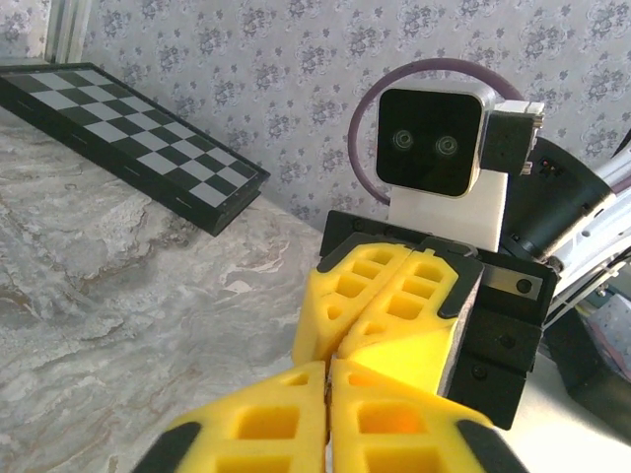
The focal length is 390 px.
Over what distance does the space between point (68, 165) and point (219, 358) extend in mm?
315

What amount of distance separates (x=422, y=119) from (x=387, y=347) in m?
0.082

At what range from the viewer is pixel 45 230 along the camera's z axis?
0.393 m

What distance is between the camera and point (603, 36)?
49.7cm

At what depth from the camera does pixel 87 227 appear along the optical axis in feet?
1.384

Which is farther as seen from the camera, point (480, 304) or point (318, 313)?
point (480, 304)

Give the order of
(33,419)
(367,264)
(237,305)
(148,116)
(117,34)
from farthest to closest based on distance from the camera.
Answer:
(117,34) → (148,116) → (237,305) → (33,419) → (367,264)

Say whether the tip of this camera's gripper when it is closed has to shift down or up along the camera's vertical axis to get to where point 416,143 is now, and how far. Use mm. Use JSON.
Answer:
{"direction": "up", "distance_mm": 68}

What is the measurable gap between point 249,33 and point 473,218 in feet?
1.909

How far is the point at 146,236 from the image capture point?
1.489ft

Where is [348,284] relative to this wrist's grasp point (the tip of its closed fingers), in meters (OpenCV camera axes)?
(0.008, -0.021, 0.017)

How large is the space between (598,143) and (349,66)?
37.9 cm

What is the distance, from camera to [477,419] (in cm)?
6.3

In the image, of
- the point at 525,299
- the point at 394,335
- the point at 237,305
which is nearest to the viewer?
the point at 394,335

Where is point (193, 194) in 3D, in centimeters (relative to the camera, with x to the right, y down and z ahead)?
(-15.4, -5.4, 49.7)

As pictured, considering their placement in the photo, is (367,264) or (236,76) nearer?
(367,264)

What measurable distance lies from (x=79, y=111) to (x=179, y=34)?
0.777ft

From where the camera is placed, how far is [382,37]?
22.51 inches

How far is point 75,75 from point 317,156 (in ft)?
1.281

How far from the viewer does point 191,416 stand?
0.217 feet

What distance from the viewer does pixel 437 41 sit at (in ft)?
1.808

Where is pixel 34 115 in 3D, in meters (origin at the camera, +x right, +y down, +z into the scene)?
(-0.361, -0.156, 0.494)

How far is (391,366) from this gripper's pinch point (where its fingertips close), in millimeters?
17

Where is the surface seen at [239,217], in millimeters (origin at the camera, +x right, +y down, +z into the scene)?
(-112, -29, 583)

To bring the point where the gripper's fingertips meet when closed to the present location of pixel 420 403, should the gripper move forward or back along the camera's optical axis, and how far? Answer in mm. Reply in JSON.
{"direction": "back", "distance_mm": 24}

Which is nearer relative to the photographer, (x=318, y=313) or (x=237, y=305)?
(x=318, y=313)

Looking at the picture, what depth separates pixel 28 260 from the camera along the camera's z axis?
35.8 cm
